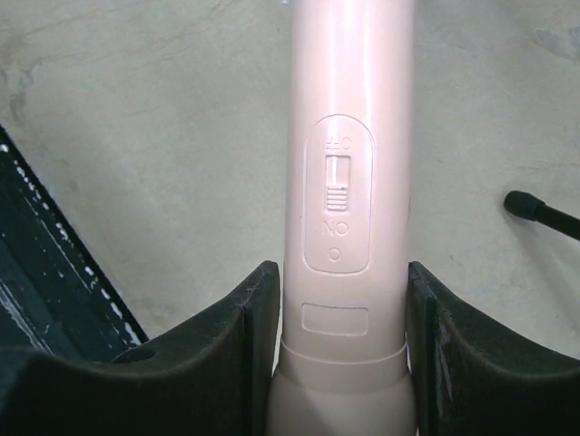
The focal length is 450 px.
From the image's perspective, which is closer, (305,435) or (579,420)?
(579,420)

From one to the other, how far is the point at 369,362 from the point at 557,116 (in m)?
0.290

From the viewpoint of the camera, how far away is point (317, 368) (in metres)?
0.111

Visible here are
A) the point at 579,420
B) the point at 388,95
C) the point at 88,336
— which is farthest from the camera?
the point at 88,336

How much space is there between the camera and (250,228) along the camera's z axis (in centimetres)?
34.0

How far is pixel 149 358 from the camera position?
7.4cm

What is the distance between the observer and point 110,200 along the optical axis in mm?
352

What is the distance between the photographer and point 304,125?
0.110 meters

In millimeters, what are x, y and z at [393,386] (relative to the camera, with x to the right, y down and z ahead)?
(26, 43, 111)

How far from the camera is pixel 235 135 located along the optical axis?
13.35 inches

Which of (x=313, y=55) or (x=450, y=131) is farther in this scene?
(x=450, y=131)

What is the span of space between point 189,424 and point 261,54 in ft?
1.011

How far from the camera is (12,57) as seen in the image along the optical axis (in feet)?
1.172

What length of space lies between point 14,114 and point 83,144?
5.5 centimetres

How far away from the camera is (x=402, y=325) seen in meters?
0.116

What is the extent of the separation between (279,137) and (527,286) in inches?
8.52

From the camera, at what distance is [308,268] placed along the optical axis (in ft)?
0.366

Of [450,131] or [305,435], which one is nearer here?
[305,435]

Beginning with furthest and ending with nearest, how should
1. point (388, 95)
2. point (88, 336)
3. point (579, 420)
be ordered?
point (88, 336) → point (388, 95) → point (579, 420)

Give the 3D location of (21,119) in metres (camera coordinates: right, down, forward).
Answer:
(-0.197, -0.073, 0.358)

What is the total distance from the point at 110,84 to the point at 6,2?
0.311 ft

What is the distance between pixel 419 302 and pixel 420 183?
0.229m

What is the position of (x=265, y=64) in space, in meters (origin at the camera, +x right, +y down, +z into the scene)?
(-0.017, -0.112, 0.335)
